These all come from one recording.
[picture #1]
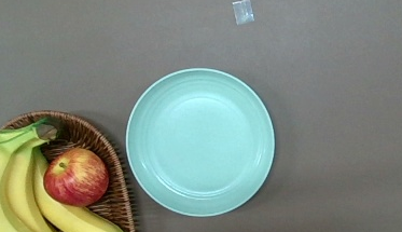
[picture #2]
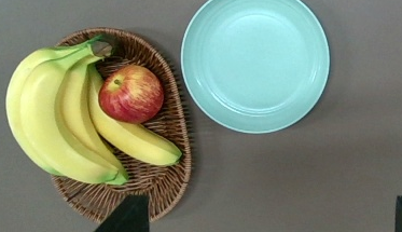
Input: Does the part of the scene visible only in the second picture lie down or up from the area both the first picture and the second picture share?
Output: Down.
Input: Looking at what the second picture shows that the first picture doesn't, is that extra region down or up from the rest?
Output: Down.
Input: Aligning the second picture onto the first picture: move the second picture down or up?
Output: Down.
